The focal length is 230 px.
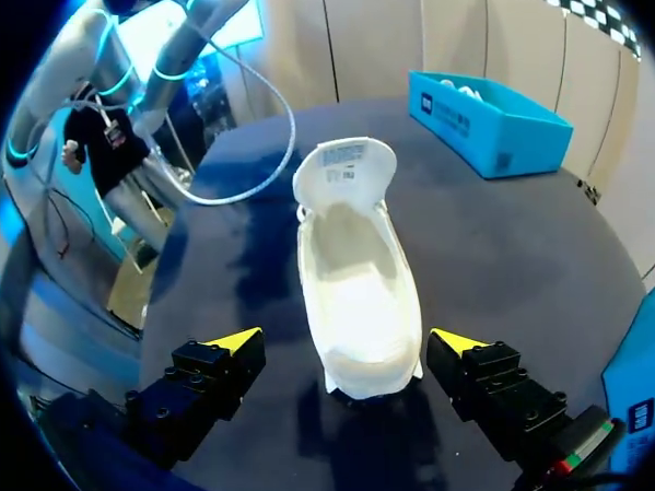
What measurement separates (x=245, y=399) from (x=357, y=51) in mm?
1918

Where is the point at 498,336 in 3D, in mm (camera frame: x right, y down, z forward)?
(187, 102, 189)

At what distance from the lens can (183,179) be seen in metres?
1.946

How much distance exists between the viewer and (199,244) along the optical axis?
0.363m

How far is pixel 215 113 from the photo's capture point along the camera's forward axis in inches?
64.72

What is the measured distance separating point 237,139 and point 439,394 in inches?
31.53

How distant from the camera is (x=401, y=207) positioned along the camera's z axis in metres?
0.335

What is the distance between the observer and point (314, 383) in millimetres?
203

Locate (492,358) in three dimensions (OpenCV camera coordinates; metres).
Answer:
(0.059, 0.041, 0.060)

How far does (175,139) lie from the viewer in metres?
1.412

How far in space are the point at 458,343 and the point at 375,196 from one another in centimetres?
12.8

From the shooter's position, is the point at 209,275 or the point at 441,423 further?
the point at 209,275

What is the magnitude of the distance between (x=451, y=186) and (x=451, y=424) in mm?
359

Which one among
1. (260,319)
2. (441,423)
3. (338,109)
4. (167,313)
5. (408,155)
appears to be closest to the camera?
(441,423)

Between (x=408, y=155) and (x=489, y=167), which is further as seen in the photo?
(x=408, y=155)

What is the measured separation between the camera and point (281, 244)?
0.328m

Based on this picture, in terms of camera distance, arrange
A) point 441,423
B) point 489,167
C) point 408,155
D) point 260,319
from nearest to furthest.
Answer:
point 441,423
point 260,319
point 489,167
point 408,155

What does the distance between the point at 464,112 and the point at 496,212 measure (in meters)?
0.217

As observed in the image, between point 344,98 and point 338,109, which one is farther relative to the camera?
point 344,98

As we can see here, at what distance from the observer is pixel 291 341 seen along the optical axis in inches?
9.29

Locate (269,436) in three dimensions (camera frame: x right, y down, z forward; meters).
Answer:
(-0.065, 0.194, 0.170)

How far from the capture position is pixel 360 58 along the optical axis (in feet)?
4.193

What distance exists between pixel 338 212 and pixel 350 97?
1.801 metres
